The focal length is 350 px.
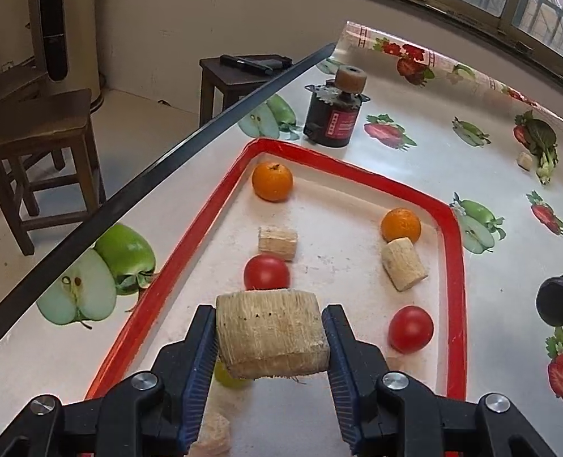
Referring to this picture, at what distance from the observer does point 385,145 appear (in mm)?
421

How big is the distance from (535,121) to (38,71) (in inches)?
63.34

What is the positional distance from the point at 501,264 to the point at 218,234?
0.932 ft

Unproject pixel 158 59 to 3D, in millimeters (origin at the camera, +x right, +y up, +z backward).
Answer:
(-651, 908, -1633)

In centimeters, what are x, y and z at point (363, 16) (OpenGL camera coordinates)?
(33.0, 82.7, -116.3)

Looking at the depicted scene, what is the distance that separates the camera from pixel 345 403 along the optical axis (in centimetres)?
8.0

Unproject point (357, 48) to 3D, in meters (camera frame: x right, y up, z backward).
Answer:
(0.143, 0.334, -0.579)

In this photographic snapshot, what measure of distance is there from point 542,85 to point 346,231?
4.411ft

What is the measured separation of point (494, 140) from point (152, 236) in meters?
0.579

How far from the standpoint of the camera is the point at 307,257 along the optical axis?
269 mm

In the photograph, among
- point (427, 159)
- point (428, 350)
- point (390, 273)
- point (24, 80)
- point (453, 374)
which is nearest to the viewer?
point (453, 374)

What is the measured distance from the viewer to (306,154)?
319mm

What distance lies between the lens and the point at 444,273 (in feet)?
0.915

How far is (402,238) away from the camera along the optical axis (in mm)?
267

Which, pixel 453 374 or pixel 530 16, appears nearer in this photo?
pixel 453 374

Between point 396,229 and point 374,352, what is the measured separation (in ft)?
0.671

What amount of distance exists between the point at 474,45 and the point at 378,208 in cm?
119.4

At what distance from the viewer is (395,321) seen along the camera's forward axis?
223 mm

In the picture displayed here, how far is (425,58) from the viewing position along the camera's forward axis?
50.3 cm

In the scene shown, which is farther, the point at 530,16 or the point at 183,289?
the point at 530,16

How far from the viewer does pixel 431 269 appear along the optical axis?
0.287 meters

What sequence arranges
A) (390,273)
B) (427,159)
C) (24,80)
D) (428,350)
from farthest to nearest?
(24,80)
(427,159)
(390,273)
(428,350)

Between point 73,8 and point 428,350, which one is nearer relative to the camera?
point 428,350
